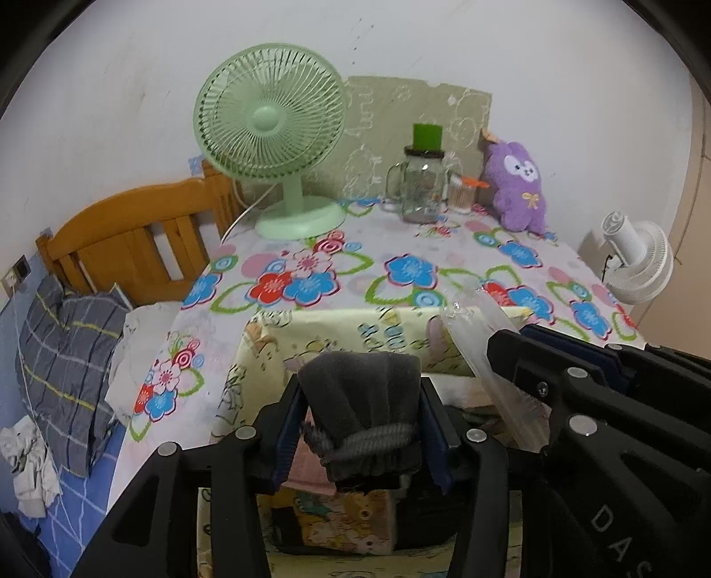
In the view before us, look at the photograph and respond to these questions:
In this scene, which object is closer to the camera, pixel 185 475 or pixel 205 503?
pixel 185 475

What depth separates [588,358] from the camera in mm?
75

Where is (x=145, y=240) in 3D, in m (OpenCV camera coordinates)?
(-0.579, -0.193, 0.561)

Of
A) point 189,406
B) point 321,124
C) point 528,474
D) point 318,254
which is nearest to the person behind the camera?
point 528,474

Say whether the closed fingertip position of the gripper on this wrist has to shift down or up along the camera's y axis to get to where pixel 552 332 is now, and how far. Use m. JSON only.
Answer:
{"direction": "up", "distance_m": 0.026}

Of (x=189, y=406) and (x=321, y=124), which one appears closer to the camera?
(x=189, y=406)

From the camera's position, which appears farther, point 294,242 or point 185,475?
point 294,242

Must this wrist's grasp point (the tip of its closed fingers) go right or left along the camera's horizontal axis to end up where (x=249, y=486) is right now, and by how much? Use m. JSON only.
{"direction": "left", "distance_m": 0.029}

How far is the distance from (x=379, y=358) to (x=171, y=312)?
483 millimetres

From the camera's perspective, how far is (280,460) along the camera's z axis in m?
0.07

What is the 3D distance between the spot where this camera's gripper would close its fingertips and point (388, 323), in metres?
0.05

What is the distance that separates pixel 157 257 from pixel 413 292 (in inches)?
27.78

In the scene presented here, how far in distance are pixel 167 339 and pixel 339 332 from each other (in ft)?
0.82

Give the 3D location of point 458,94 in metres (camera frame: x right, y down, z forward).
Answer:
(0.214, -0.460, 0.417)

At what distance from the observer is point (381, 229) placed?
1.533ft

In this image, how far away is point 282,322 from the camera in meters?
0.17

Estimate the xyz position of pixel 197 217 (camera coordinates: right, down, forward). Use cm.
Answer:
(-39.8, -23.3, 56.5)

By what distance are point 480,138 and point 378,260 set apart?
0.41m

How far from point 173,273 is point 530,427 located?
853 millimetres

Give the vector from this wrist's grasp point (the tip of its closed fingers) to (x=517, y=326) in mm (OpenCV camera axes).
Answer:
(113, -24, 40)

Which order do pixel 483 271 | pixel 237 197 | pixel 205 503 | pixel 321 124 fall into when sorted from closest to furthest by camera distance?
pixel 205 503
pixel 321 124
pixel 483 271
pixel 237 197

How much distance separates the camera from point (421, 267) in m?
0.38

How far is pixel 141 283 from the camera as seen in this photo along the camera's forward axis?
2.116 feet

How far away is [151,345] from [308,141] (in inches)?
16.26

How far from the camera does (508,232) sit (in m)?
0.47

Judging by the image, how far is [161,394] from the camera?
22.4 cm

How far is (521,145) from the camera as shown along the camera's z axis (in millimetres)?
468
